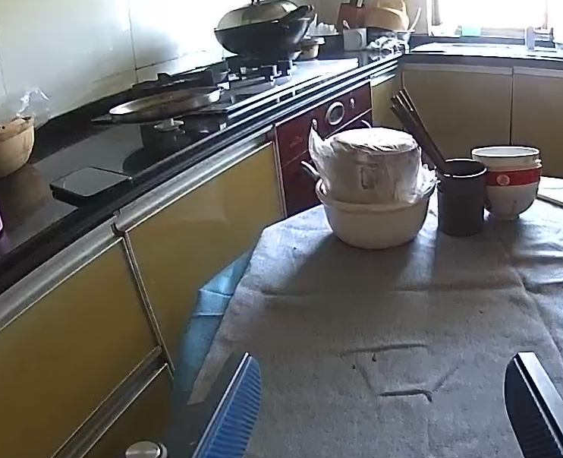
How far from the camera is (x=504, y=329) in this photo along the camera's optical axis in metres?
0.475

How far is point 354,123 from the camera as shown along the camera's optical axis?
1304 millimetres

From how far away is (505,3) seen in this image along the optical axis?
6.114 ft

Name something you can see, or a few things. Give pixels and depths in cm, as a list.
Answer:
- kitchen counter (5, 242): 48.3 cm
- grey cloth (457, 404): 39.5 cm

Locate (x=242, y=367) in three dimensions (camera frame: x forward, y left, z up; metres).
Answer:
(0.113, 0.011, -0.034)

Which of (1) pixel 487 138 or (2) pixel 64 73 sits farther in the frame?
(1) pixel 487 138

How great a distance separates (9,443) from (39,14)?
95.7 cm

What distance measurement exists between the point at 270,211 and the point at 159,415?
1.505 feet

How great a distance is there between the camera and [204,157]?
75.3 cm

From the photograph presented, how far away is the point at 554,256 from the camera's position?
1.919 feet

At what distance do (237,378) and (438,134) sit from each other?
68.77 inches

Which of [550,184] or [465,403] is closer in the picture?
[465,403]

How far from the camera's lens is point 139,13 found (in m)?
1.252

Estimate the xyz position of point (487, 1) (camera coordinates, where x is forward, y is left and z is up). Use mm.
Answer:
(1907, -943, 1119)

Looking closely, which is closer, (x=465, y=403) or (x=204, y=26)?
(x=465, y=403)

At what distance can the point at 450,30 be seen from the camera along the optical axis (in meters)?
2.026

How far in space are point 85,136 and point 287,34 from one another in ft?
2.197

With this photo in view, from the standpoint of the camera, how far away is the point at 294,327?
0.542 metres
